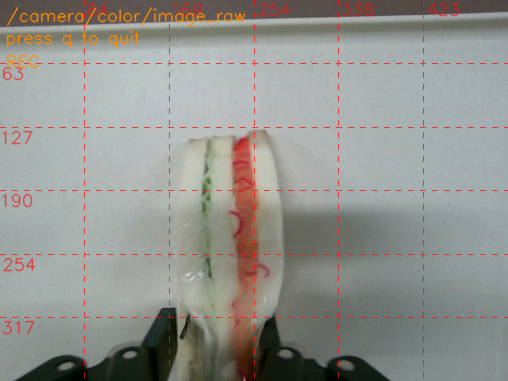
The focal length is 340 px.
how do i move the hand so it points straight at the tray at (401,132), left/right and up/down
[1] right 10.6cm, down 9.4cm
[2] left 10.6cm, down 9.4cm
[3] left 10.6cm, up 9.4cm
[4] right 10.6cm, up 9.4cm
4
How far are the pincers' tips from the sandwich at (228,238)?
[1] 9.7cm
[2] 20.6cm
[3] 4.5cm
3
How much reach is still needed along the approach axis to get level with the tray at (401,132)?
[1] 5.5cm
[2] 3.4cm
1
